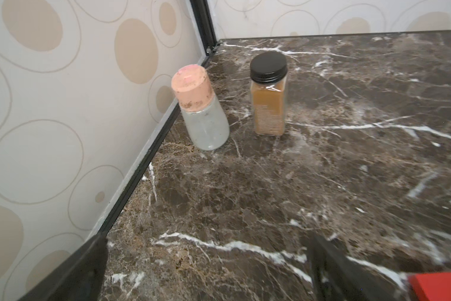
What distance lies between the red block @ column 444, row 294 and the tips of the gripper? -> 20.2 centimeters, roughly.
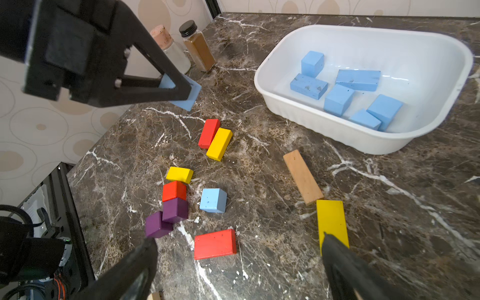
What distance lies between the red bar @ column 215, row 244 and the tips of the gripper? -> 16.5 centimeters, roughly.
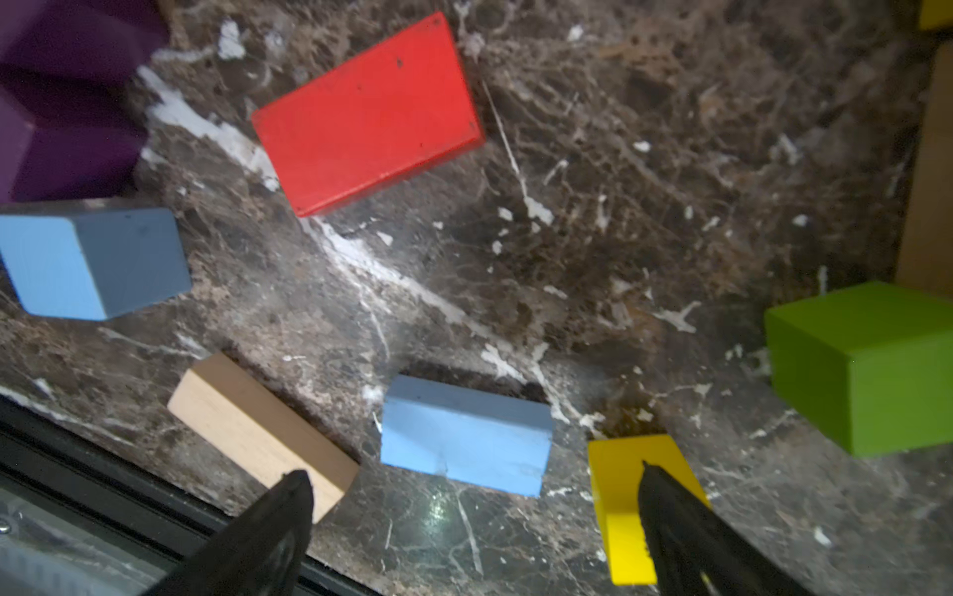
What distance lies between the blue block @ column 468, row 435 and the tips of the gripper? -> 2.3 centimeters, roughly.
